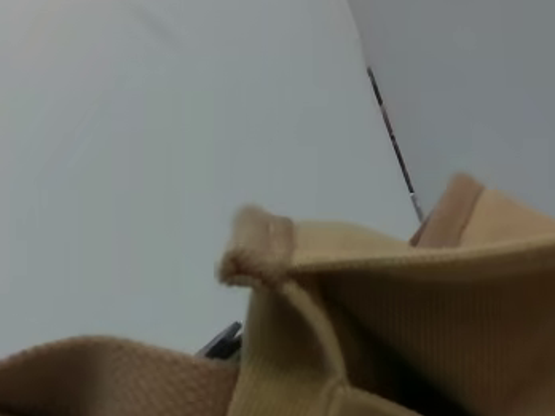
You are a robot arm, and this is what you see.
**Question:** How far is the surface at (x=31, y=58) from me, looking through this camera? In centimetres, please.
**Answer:** 73.4

**Question:** What's the z-distance of the surface at (x=238, y=37) from the camera? In centimetres, please.
**Answer:** 80.0

**Question:** Give the depth of the surface at (x=173, y=24) relative to the camera. In centimetres, please.
**Answer:** 77.9

